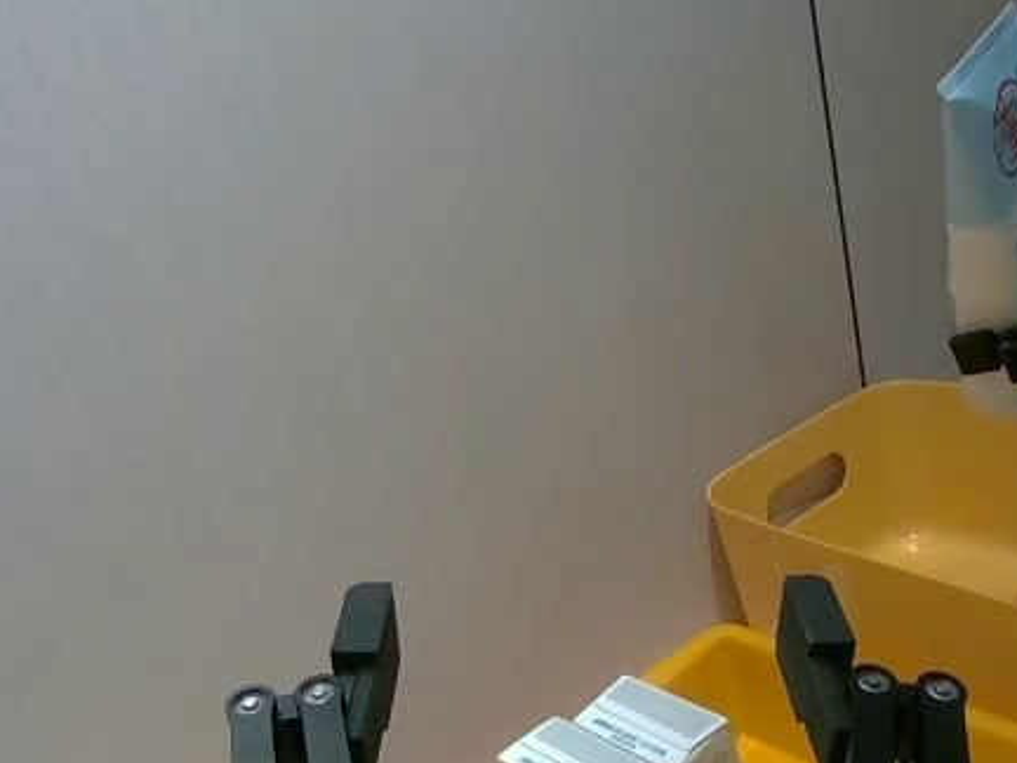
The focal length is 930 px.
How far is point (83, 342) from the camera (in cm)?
34.1
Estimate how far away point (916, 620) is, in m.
0.44
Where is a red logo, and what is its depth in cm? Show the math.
Location: (1013, 107)
Endpoints: (1012, 78), (1012, 175)
Apparent size = 175 - 78 = 97 px
Physical size ≈ 3.7 cm
Depth = focal length · physical size / apparent size = 930 · 3.7 / 97 = 35.5 cm
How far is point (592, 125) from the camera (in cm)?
47.1
